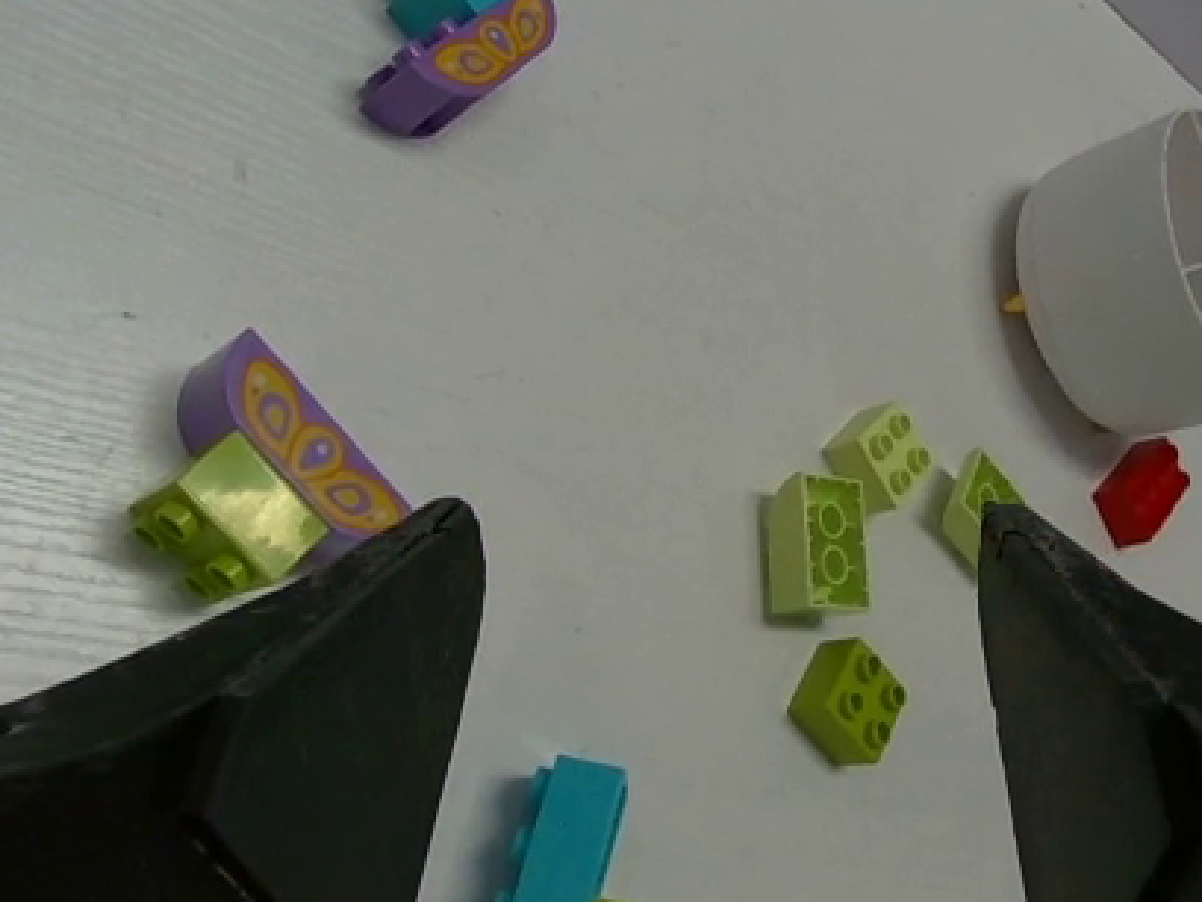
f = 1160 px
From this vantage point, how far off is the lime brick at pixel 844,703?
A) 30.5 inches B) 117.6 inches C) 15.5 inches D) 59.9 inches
C

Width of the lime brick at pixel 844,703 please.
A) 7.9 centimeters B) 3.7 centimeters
B

